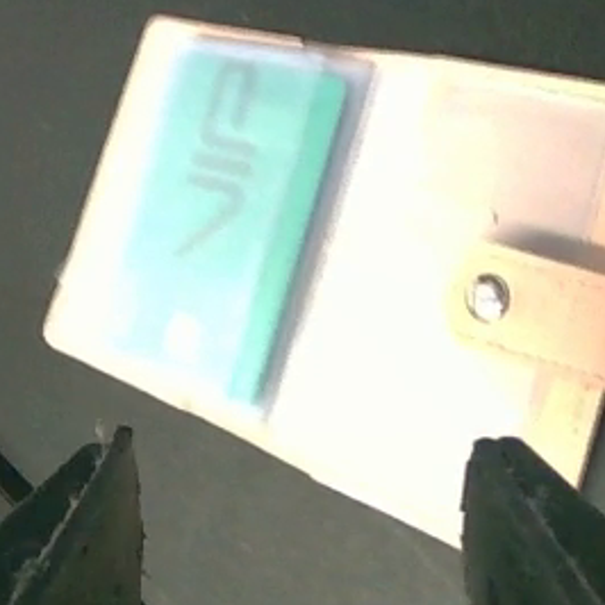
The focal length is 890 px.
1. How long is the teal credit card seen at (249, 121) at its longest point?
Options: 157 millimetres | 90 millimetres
90 millimetres
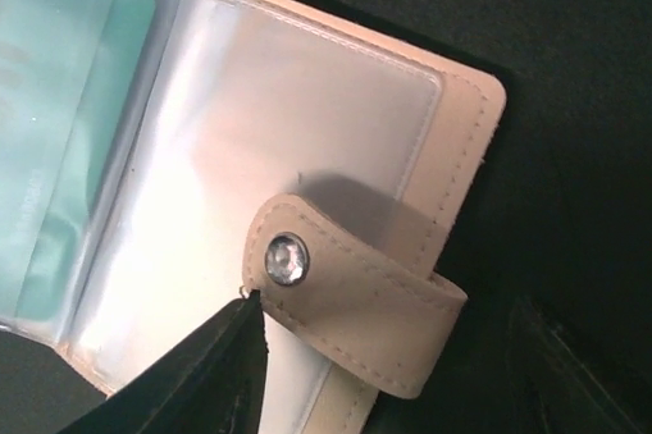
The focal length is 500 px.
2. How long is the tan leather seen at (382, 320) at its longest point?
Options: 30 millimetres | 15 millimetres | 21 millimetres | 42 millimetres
42 millimetres
